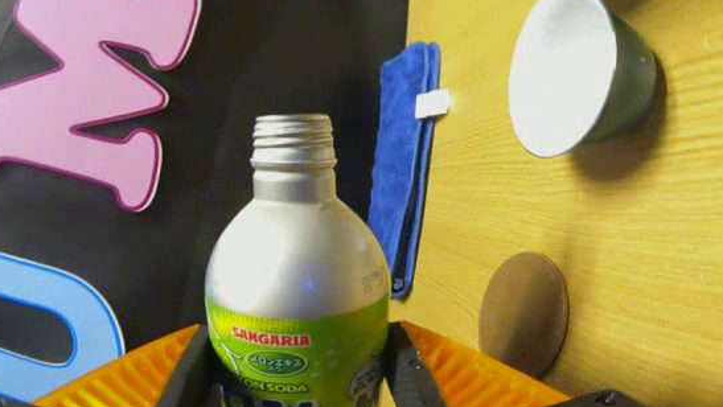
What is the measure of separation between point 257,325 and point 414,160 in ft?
1.25

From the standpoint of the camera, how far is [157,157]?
513mm

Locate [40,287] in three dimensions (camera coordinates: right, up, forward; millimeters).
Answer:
(-424, -155, 448)

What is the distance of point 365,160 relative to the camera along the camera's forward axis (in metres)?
0.62

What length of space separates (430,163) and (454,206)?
0.11m

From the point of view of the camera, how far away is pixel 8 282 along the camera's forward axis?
43.1cm

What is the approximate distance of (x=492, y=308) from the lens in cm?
25.8

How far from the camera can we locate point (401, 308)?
1.454 feet

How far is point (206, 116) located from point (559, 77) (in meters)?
0.49

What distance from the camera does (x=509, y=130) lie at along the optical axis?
289 mm

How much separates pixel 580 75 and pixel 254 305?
0.15 meters

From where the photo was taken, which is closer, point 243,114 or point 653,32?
point 653,32

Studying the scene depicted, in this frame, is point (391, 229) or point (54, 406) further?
point (391, 229)

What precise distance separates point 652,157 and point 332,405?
0.16 meters

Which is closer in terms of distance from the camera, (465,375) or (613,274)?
(465,375)

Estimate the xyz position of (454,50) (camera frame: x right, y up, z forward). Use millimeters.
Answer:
(107, 186, 432)

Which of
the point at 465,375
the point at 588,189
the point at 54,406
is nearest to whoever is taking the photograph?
the point at 54,406

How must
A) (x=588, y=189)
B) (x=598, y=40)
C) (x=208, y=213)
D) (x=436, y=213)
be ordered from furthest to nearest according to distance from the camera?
1. (x=208, y=213)
2. (x=436, y=213)
3. (x=588, y=189)
4. (x=598, y=40)

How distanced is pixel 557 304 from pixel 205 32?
1.918 ft

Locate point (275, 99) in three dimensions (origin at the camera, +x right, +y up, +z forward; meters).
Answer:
(-0.122, 0.167, 0.576)

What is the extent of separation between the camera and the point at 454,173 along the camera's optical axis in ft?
1.27

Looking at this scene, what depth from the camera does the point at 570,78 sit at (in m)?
0.15

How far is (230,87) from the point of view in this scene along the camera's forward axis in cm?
55.4
